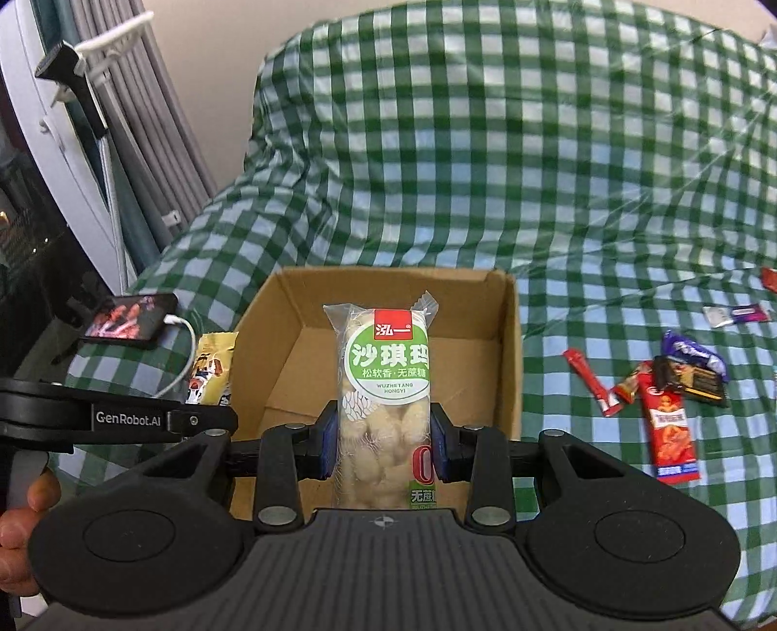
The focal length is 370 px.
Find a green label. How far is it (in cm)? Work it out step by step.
Location: (387, 371)
Edges: (344, 365), (428, 362)
Apparent size = √((428 - 344)² + (365 - 362)²) = 84 px
Physical size ≈ 3.0 cm
Depth = focal length · physical size / apparent size = 370 · 3.0 / 84 = 13.2 cm
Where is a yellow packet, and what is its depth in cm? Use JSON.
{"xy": [209, 386], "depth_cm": 19.3}
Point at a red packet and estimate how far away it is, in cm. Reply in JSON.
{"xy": [673, 450], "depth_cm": 27.7}
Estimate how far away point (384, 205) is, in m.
0.624
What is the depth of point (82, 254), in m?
0.785
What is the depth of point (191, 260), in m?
0.432
